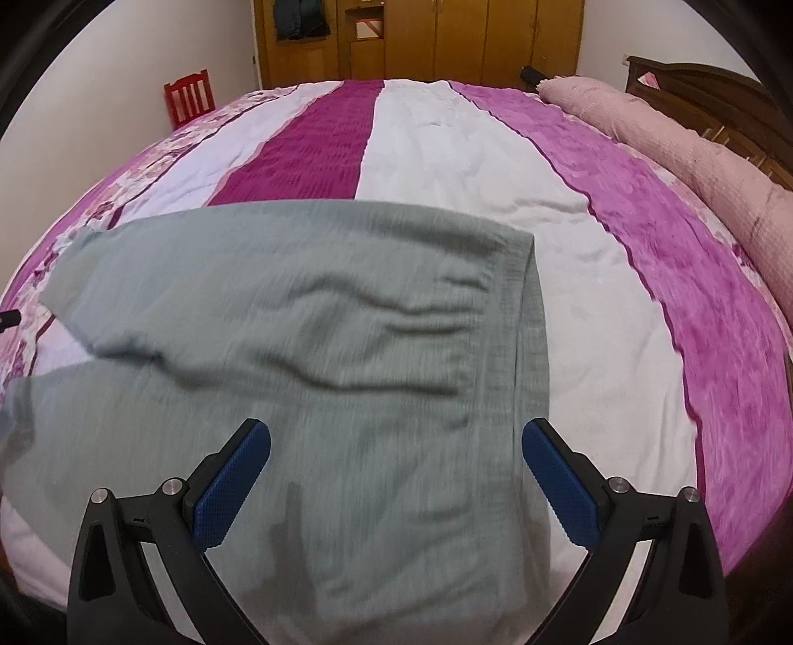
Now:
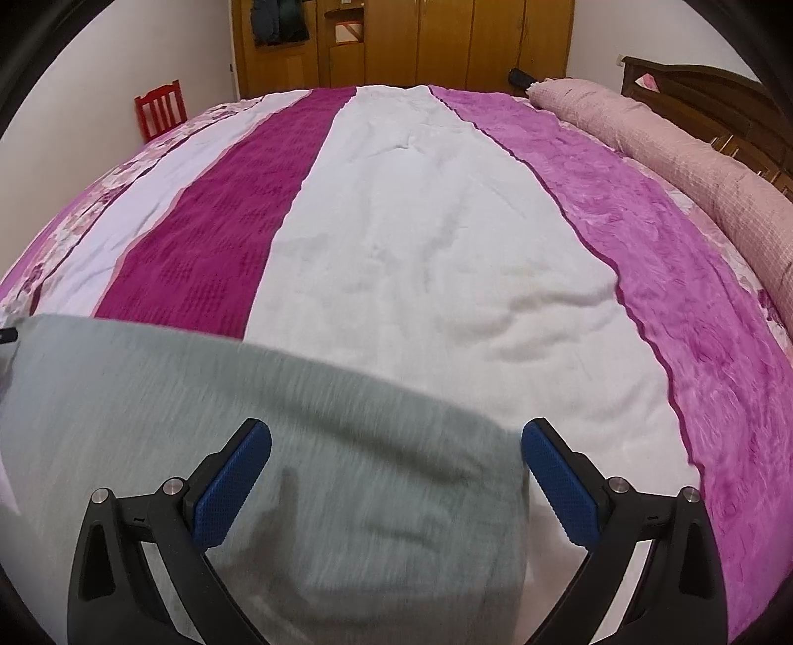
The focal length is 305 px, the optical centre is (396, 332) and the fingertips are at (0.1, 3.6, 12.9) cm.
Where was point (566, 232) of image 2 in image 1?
[554, 180]
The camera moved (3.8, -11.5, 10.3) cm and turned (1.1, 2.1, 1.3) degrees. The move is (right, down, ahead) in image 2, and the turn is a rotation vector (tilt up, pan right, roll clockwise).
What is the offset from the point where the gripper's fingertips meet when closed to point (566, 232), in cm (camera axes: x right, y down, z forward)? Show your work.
Same point in image 1: (554, 180)
Lens distortion: too large to triangulate
Depth ~ 25.0 cm
Right of the camera ~ 16.5 cm
Down from the camera ~ -9.7 cm
Offset = (right, down, depth) - fingertips = (16.5, -9.7, 25.0) - (0.1, 3.6, 12.9) = (16.4, -13.3, 12.1) cm
Between the fingers? no
